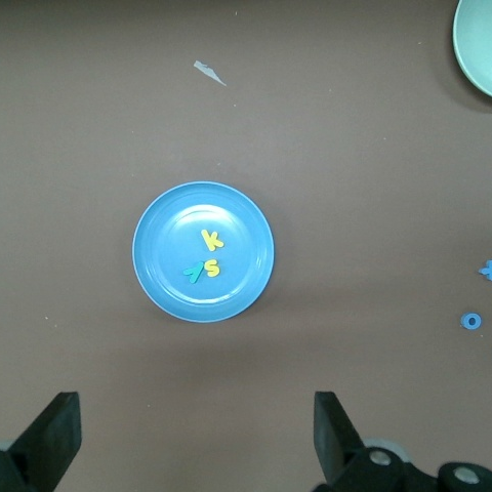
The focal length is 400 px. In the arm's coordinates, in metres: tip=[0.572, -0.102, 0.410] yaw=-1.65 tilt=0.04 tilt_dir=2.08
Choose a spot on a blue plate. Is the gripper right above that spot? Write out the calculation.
Blue plate: at (203, 238)
Spot straight below the gripper: (226, 262)
Offset right in the image ~ -0.033 m
Offset up in the image ~ 0.035 m
Image right, in the arm's axes = (cos(yaw), sin(yaw)) = (cos(-1.65), sin(-1.65)) = (-0.079, -0.997)
Image up, in the arm's axes = (-sin(yaw), cos(yaw)) = (0.997, -0.079)
Move = offset right * image right + offset up * image up = -0.033 * (-0.079, -0.997) + 0.035 * (0.997, -0.079) = (0.038, 0.030) m
Target = tip + move = (0.572, -0.102) + (0.038, 0.030) = (0.610, -0.072) m
Length of the move = sqrt(0.038**2 + 0.030**2) = 0.048 m
Lined up (within 0.02 m)? 0.048 >= 0.02, so no
